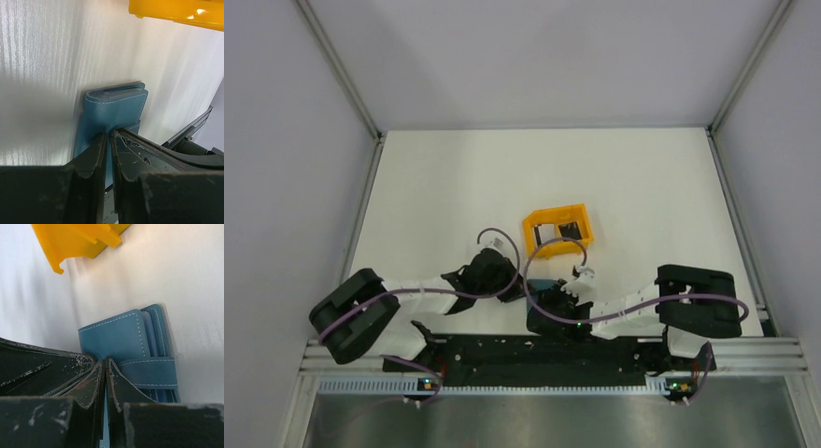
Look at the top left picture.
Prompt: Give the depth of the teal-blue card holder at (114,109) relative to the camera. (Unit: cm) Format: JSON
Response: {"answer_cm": 14.6}

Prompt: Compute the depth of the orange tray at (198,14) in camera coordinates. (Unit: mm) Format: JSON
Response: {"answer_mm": 90}

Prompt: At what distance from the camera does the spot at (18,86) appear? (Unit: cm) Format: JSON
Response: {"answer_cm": 9.1}

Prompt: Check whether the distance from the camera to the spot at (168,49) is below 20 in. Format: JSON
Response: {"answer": true}

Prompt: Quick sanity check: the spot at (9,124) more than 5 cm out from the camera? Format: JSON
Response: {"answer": true}

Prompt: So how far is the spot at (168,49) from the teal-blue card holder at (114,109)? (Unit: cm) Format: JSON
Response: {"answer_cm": 10.8}

